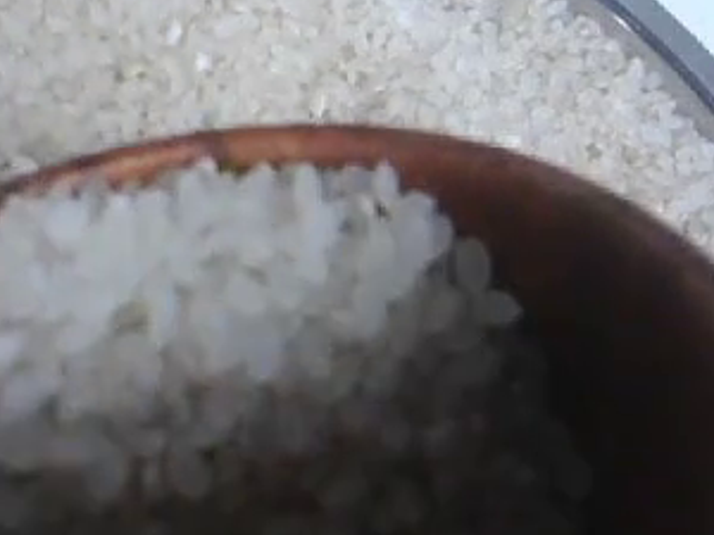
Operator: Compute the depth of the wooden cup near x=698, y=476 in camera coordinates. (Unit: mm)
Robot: 94mm.
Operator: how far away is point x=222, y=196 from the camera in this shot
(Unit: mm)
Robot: 106mm.
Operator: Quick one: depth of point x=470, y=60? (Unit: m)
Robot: 0.209m.
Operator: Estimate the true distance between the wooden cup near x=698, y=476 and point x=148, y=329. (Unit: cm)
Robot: 4.5cm.
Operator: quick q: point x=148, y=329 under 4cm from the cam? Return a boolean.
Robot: False
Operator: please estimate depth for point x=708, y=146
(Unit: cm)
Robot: 21.5cm.
